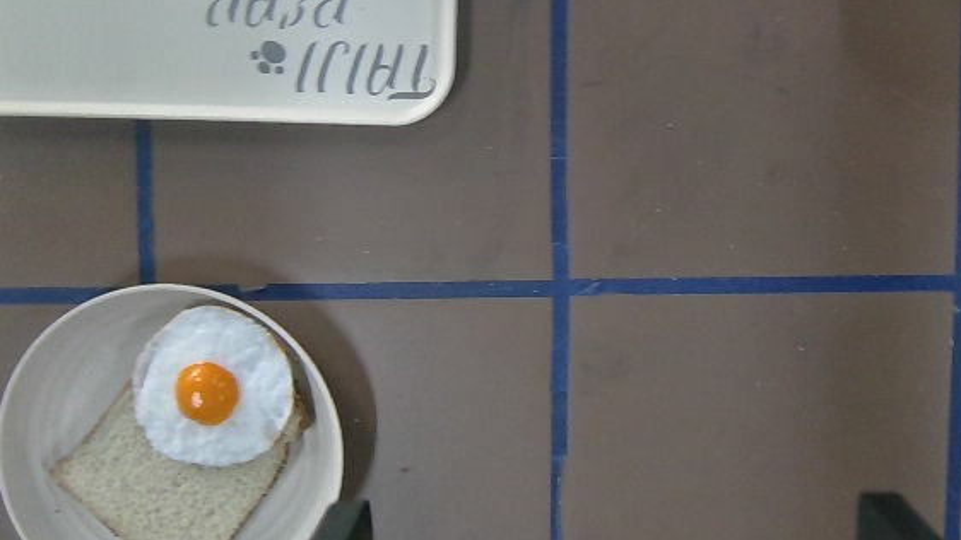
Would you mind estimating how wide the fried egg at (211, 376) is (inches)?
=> around 3.5 inches
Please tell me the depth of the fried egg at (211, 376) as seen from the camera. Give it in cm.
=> around 44.1 centimetres
